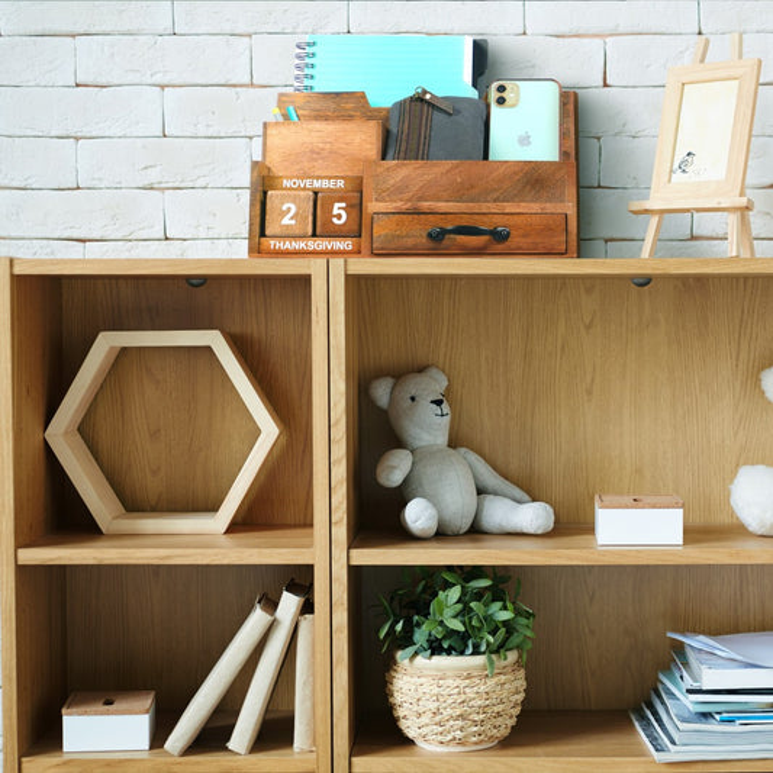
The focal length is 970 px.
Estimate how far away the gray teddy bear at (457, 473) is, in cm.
160.3
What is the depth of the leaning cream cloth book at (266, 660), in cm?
150.3
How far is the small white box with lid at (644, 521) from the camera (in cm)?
147.2
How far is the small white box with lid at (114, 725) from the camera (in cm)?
151.1
